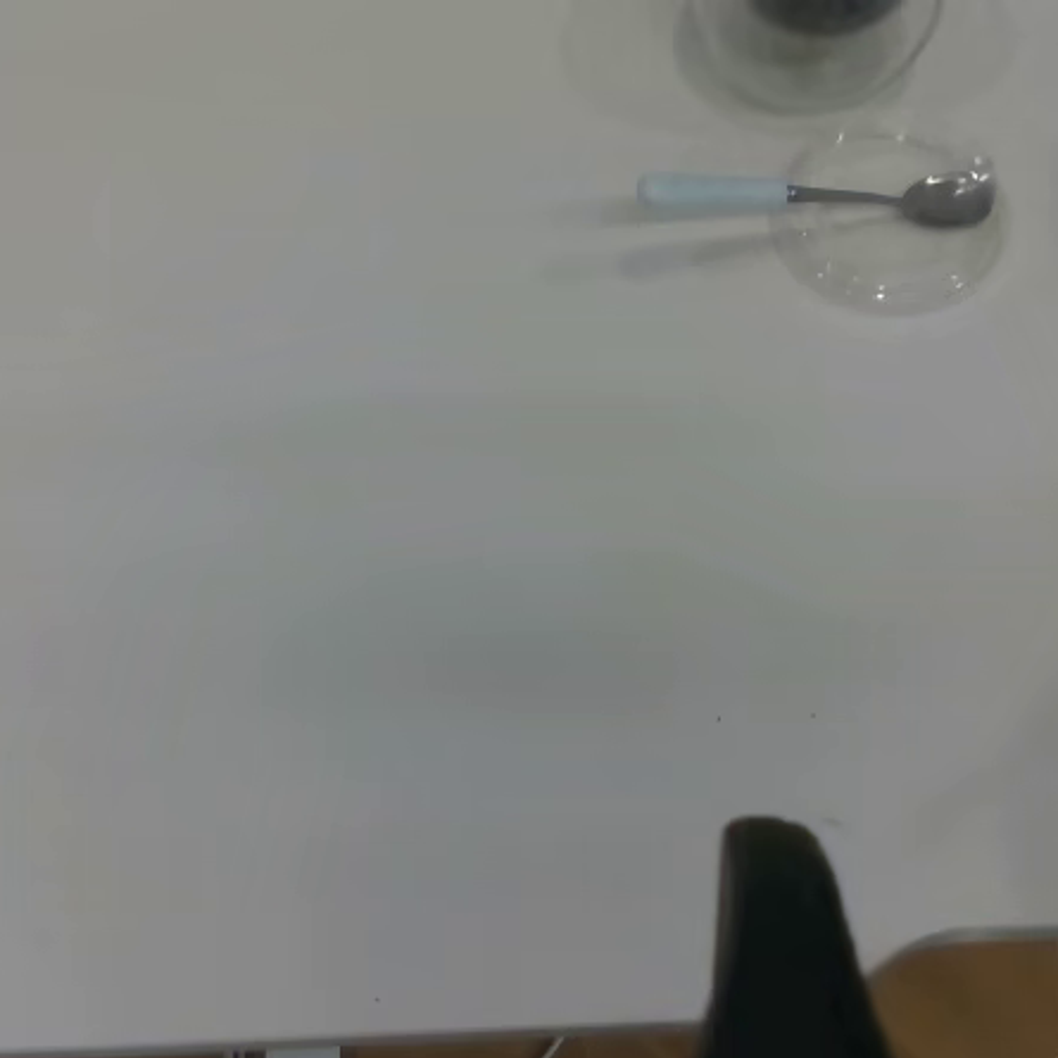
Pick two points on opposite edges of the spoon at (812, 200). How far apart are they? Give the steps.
Physical size ≈ 13.7 cm
Edges: (643, 202), (992, 199)
Apparent size = sqrt((992 - 643)^2 + (202 - 199)^2) = 349 px
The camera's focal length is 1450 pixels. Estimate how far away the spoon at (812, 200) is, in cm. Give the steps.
Distance from the camera = focal length * physical size / apparent size = 1450 * 13.7 / 349 = 56.9 cm
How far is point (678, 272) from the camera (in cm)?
57.0
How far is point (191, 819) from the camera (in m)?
0.48
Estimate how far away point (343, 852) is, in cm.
47.7
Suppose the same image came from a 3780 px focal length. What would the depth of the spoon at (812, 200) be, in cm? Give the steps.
Distance from the camera = focal length * physical size / apparent size = 3780 * 13.7 / 349 = 148.4 cm
